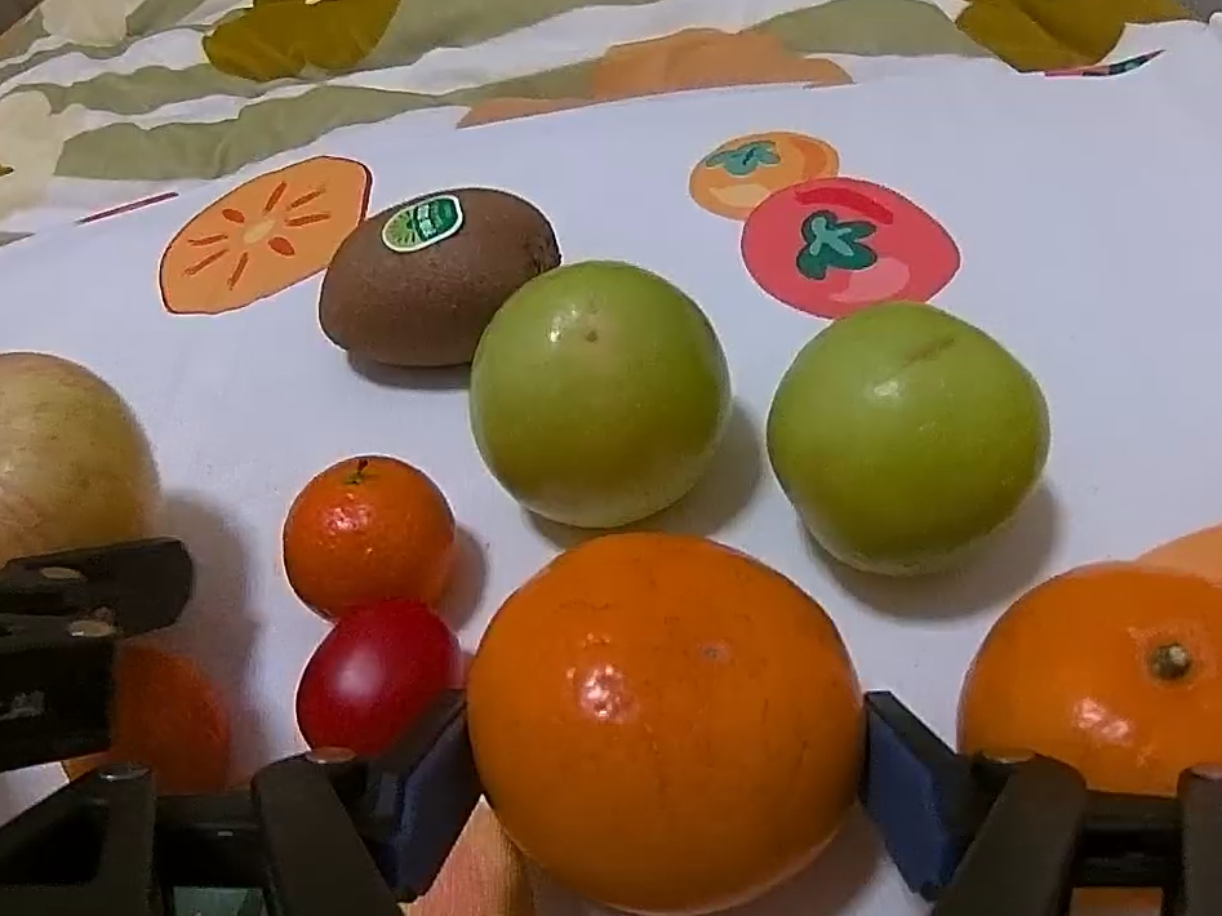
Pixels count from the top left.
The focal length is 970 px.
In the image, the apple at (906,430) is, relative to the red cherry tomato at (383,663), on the right.
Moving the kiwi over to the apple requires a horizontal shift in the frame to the right.
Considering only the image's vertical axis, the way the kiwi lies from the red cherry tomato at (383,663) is up.
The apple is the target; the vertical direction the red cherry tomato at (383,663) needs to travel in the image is up.
